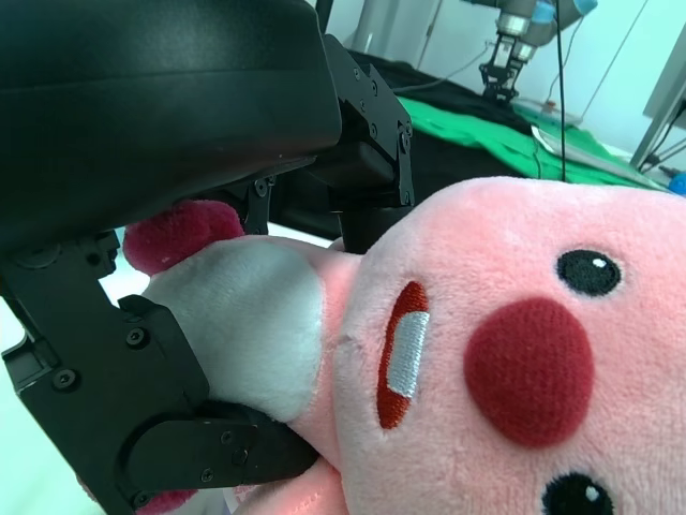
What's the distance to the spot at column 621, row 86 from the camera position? 167.4 cm
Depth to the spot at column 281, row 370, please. 9.3 cm
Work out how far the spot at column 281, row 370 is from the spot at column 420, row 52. 184.4 cm
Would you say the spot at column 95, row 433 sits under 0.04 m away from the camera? nope
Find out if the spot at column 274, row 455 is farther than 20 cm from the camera nope
